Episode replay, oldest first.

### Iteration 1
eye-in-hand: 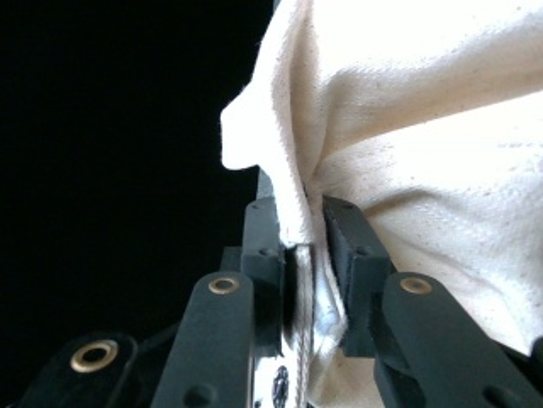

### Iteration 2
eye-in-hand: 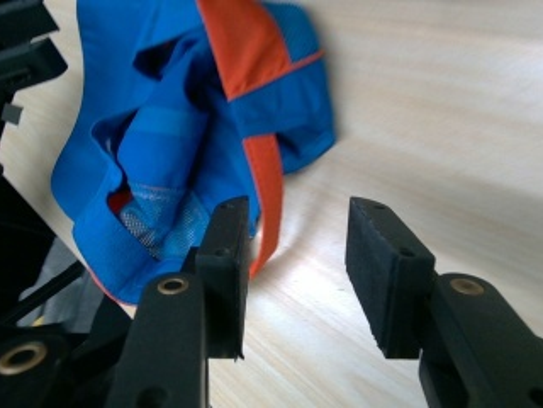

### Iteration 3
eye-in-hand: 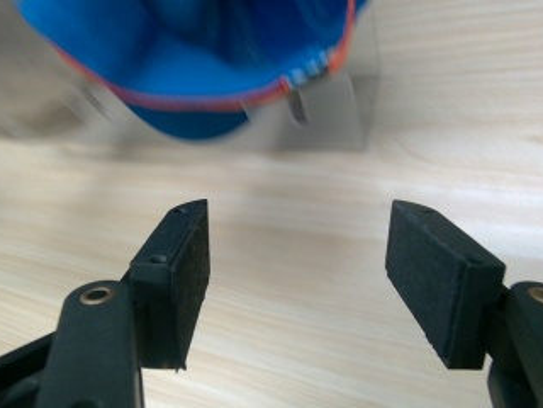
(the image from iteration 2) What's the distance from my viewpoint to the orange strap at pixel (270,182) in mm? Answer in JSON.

{"estimate_mm": 166}

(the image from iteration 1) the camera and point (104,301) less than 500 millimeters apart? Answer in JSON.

{"estimate": false}

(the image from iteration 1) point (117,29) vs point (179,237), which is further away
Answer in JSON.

{"estimate": "point (179,237)"}

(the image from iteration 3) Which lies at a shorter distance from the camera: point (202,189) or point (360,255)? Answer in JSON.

{"estimate": "point (360,255)"}

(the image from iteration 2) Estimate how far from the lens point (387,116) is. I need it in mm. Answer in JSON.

{"estimate_mm": 168}

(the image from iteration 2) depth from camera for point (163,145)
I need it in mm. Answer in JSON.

{"estimate_mm": 193}

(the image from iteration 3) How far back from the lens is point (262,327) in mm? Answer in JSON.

{"estimate_mm": 206}

